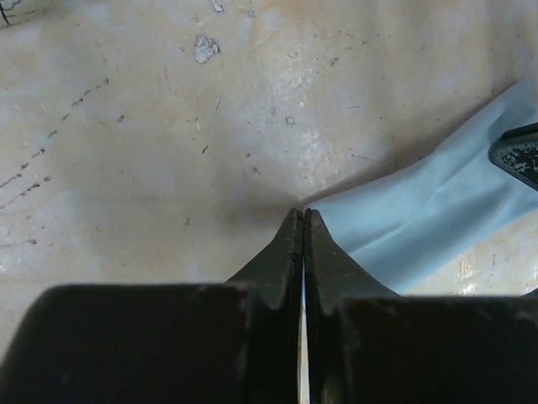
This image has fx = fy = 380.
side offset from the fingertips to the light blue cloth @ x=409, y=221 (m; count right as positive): +0.047
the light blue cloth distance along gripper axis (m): 0.011
